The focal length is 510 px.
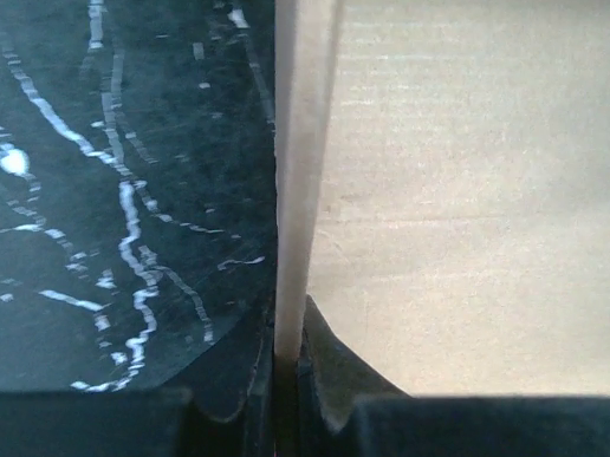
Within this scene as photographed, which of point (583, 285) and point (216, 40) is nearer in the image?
point (216, 40)

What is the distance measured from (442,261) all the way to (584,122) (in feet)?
0.186

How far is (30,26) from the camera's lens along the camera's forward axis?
11.9cm

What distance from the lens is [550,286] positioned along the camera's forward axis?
6.79 inches

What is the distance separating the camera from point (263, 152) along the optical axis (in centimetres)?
14.2

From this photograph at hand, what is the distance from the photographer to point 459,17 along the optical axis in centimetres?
13.0

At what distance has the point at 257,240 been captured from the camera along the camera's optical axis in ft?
0.503

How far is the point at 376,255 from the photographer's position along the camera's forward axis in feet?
0.516

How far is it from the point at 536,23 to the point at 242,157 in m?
0.084

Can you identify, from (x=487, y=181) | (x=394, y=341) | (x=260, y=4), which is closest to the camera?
(x=260, y=4)

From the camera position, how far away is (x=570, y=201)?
6.24 inches

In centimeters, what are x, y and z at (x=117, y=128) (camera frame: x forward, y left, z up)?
(13.3, 4.9, 2.6)

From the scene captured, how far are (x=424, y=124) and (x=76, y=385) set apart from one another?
13.7 cm

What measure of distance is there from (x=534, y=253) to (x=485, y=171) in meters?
0.036

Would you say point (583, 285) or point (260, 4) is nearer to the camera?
point (260, 4)

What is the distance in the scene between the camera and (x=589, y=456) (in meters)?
0.031

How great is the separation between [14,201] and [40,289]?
2.9 centimetres

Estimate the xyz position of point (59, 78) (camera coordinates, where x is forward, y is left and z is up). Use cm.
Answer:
(12.5, 6.1, 3.7)

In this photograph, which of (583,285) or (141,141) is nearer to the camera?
(141,141)

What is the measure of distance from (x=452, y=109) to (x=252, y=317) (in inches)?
3.04

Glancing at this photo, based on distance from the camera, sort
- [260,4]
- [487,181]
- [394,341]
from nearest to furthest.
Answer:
[260,4]
[487,181]
[394,341]

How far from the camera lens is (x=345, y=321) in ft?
0.549

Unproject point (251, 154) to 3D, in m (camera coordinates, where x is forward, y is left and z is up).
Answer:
(0.142, 0.015, 0.020)
